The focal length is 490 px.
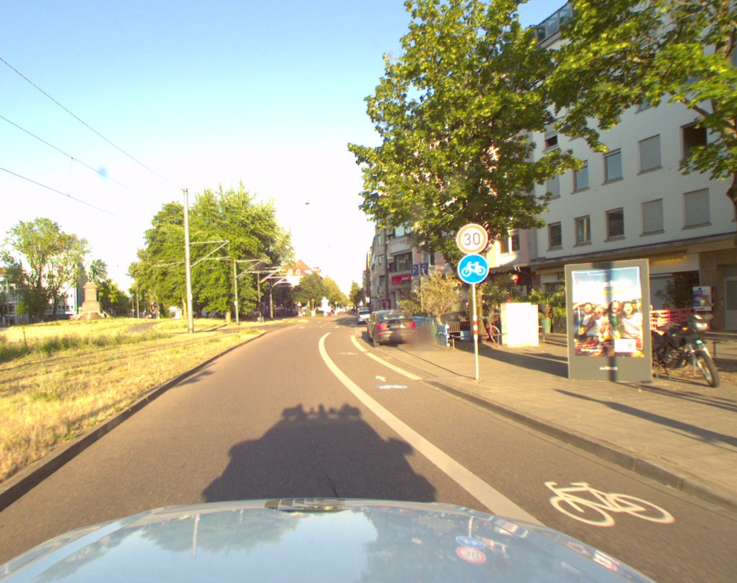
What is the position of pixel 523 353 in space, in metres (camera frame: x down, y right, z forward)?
(1.90, 4.62, 15.99)

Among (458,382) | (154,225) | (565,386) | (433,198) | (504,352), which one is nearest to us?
(565,386)

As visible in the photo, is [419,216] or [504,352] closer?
[504,352]

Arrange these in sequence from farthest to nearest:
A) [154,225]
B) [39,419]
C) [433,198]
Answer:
1. [154,225]
2. [433,198]
3. [39,419]

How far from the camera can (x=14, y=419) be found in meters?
5.91

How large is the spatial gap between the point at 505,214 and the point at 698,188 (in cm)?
937

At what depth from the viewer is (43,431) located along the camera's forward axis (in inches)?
208

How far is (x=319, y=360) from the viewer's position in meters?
15.6

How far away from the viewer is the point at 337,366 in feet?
45.6

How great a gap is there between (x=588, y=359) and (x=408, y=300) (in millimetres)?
17796

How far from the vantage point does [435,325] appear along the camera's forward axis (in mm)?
21303

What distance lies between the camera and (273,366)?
44.7ft

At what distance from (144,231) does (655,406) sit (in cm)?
6550

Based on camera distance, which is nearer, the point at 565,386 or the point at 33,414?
the point at 33,414

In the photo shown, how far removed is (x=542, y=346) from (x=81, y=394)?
15.3m

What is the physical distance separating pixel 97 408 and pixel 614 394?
8154 millimetres

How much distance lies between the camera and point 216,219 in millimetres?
51096

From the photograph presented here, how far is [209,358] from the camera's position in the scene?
1509 centimetres

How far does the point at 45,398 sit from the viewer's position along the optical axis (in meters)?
7.44

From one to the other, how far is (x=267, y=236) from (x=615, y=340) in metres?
51.4

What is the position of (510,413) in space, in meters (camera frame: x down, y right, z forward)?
(1.76, 1.98, 7.44)

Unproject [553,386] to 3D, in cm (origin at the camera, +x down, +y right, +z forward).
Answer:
(171, 325, 947)

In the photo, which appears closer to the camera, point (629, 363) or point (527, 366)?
point (629, 363)
